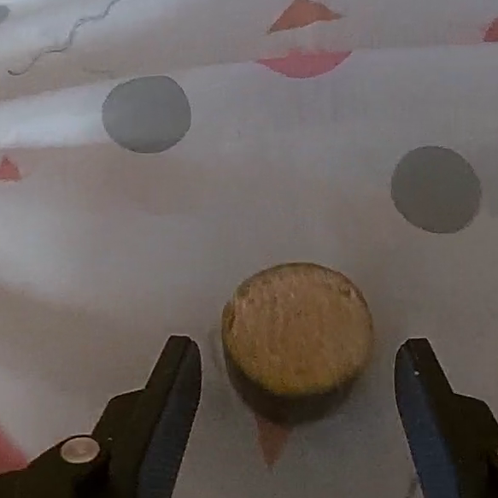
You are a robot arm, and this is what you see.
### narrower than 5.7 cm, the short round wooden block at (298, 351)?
yes

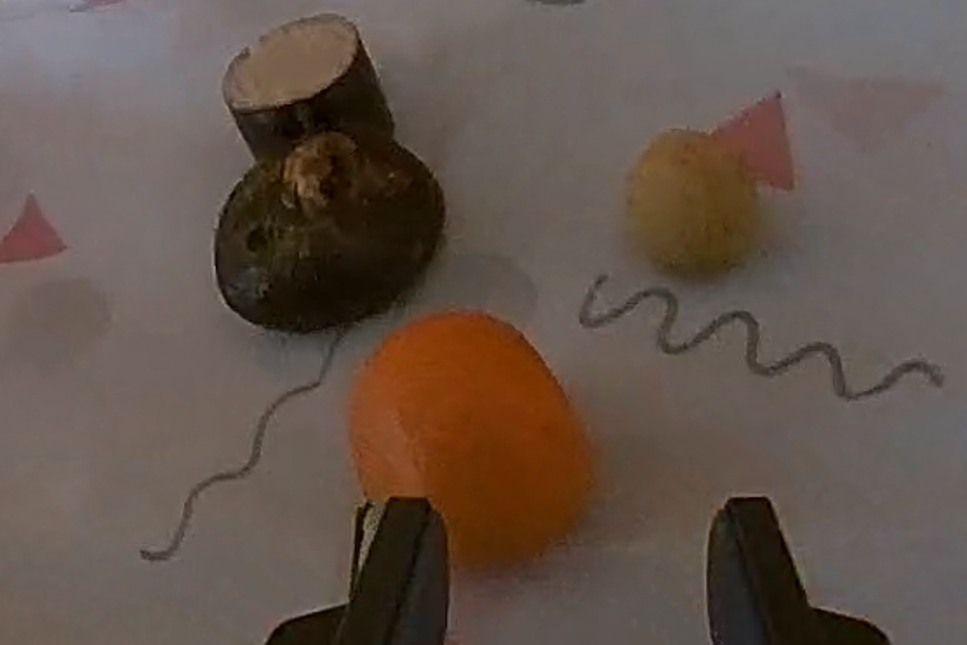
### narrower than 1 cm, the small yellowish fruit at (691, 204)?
no

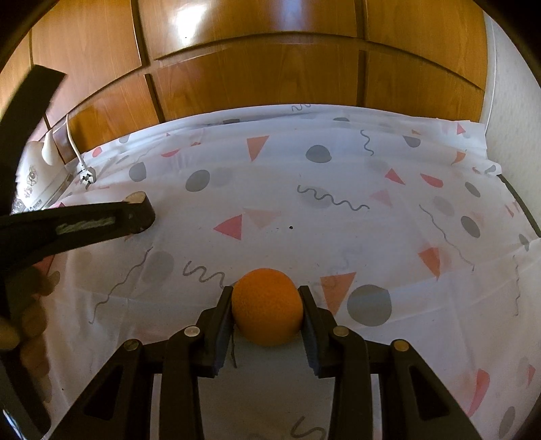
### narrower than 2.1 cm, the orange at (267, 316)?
no

